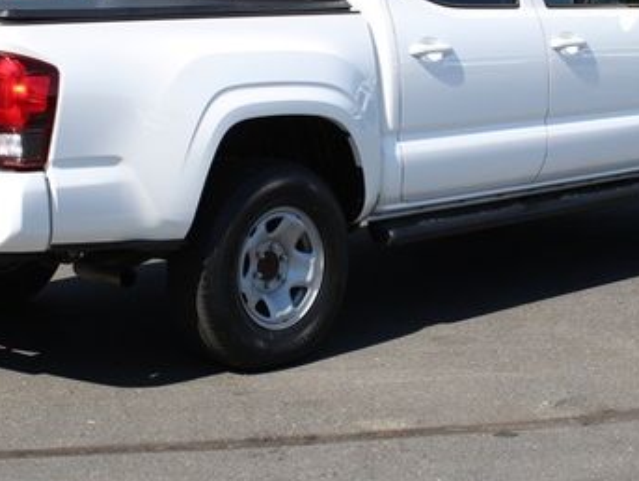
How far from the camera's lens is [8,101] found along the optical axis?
17.7 feet

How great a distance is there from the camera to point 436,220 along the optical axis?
6.94 meters

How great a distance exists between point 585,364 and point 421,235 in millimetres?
914

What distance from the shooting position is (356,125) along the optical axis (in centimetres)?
643

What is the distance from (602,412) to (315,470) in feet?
4.08

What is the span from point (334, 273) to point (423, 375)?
60 centimetres

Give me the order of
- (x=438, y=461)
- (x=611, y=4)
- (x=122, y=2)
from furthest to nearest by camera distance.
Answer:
(x=611, y=4), (x=122, y=2), (x=438, y=461)

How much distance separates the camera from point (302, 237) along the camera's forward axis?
6.46 m

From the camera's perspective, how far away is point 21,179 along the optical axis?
545cm

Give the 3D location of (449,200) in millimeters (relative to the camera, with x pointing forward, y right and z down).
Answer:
(7019, 590, -182)

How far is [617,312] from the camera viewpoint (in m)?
7.36

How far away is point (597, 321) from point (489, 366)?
0.95m

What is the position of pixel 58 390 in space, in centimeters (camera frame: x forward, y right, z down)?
(612, -104, 60)

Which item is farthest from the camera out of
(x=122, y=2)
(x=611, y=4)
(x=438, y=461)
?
(x=611, y=4)

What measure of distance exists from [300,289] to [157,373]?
695 millimetres

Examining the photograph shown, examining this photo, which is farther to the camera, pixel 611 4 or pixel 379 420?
pixel 611 4

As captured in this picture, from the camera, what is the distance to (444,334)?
275 inches

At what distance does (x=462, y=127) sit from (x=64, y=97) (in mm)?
2140

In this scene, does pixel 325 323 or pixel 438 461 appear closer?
pixel 438 461

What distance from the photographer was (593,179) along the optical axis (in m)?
7.73

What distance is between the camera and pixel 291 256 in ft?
21.2

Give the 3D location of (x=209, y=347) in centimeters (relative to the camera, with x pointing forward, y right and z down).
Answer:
(620, -44, 43)

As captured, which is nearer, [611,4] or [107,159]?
[107,159]
